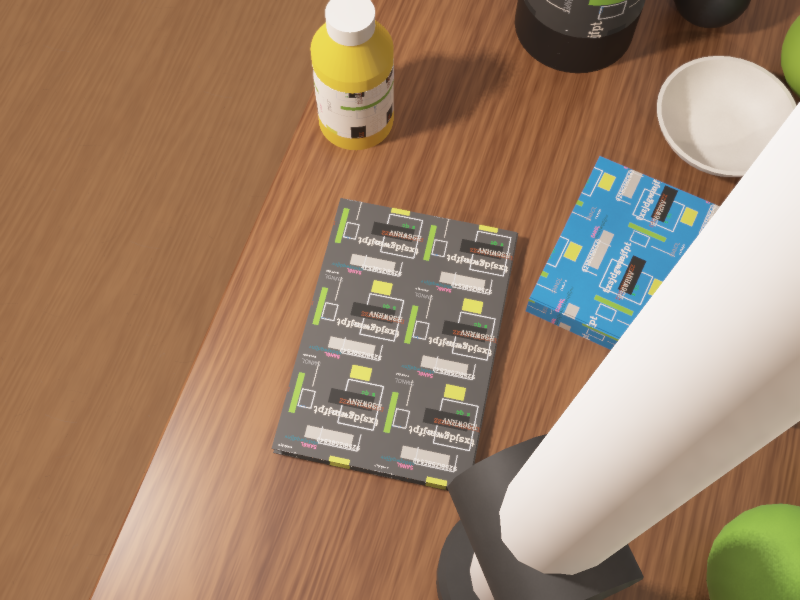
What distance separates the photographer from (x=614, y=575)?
16.41 inches

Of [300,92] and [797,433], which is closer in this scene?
[797,433]

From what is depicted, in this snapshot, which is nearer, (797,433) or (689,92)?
(797,433)

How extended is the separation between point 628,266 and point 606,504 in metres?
0.342

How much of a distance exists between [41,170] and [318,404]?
133.4 centimetres

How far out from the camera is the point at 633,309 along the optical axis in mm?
636

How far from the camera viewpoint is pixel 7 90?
1.853 metres

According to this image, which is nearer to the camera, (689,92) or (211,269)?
(689,92)

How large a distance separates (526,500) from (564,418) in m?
0.056

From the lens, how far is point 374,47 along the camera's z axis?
2.059 feet

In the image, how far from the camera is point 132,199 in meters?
1.764

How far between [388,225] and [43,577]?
1087mm

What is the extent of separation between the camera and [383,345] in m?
0.636

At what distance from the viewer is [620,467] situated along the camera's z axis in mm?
301

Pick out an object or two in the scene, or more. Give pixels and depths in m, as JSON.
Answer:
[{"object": "book", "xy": [398, 345], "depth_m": 0.636}, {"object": "bowl", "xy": [722, 113], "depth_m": 0.716}]

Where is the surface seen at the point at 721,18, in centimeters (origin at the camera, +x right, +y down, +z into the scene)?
(22.7, -19.9, 71.8)

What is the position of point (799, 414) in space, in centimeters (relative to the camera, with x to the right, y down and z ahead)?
(9.7, 2.8, 24.7)

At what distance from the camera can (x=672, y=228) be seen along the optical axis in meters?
0.660
